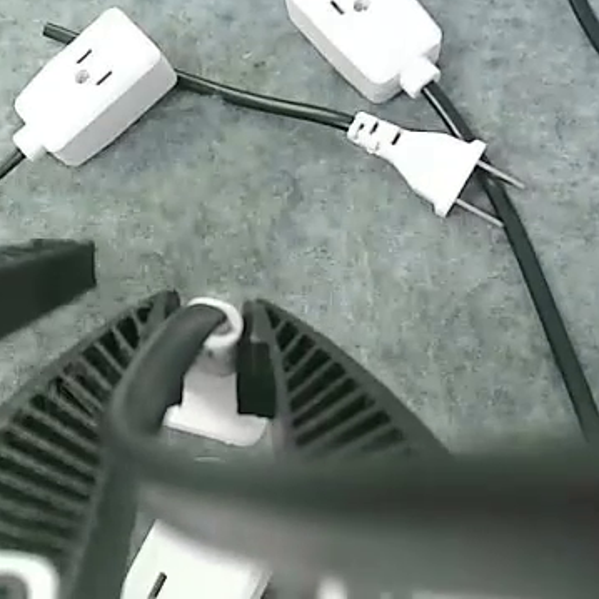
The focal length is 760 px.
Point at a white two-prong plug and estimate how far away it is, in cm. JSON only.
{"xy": [437, 164], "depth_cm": 22.0}
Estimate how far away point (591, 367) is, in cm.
20.3
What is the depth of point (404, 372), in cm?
21.2
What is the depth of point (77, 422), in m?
0.097
